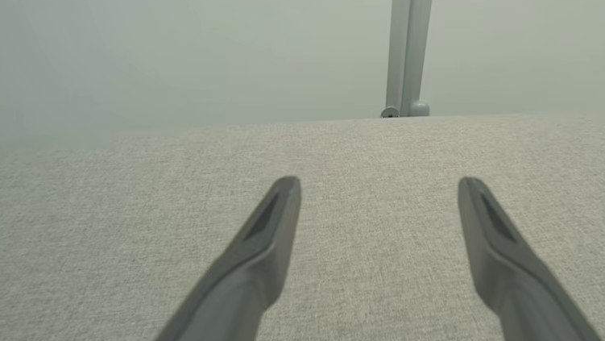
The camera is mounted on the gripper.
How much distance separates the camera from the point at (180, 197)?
Roughly 0.275 m from the viewpoint.

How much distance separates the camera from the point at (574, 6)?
Roughly 0.623 m from the viewpoint.

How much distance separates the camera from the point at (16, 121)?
Roughly 0.656 m from the viewpoint.

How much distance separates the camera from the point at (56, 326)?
Roughly 0.199 m from the viewpoint.

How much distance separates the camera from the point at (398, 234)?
Roughly 0.231 m from the viewpoint.

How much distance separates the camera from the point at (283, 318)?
Roughly 0.192 m from the viewpoint.

